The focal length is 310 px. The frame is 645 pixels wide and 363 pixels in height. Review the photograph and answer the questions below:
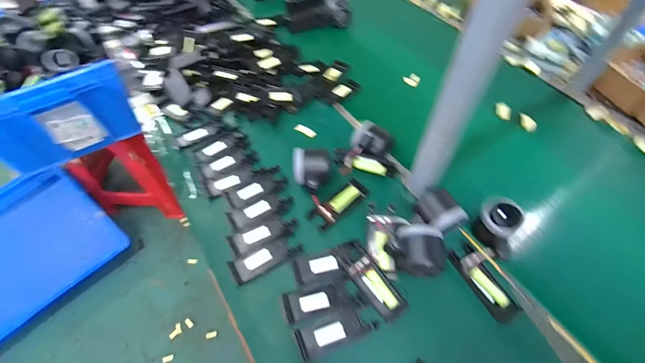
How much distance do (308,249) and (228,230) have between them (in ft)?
0.404

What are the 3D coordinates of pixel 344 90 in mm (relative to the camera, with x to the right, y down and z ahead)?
(47, -197, 675)

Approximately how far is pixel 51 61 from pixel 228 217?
0.677 meters

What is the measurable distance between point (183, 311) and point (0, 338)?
557 mm

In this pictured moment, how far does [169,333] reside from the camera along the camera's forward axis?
1.068 meters

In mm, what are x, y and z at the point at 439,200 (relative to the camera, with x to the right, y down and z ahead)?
(164, 27, 439)

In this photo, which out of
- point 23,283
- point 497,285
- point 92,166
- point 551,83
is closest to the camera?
point 497,285

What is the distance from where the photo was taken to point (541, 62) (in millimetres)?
705

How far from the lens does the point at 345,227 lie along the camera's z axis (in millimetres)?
478

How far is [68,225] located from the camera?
1152 mm

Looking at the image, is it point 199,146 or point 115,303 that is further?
point 115,303

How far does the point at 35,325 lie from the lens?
1.059 metres

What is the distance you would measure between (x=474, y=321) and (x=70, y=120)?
100.7 cm

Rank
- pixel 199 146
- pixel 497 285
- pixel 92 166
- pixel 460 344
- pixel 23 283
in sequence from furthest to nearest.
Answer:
pixel 92 166 → pixel 23 283 → pixel 199 146 → pixel 497 285 → pixel 460 344

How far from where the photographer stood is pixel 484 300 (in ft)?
1.356

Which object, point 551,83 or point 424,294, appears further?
point 551,83

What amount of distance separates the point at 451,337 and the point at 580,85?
571 mm

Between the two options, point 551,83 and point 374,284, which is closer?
point 374,284

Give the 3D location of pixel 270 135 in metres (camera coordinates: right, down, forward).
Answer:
(-0.098, -0.087, 0.592)

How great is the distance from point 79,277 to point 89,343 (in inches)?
9.02

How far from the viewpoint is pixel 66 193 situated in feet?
3.815

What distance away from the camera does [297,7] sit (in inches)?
33.02

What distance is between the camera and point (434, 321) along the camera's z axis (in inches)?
15.72
